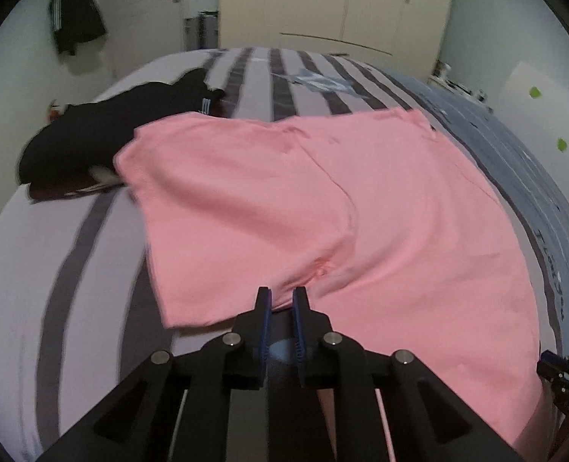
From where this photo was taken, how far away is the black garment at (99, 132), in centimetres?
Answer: about 17cm
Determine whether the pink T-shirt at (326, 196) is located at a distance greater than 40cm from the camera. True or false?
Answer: false
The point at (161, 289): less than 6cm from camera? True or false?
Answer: false
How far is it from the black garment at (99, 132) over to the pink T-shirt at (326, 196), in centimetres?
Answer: about 24cm
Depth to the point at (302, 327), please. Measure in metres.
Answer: about 0.09m
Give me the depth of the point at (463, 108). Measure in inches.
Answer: about 26in
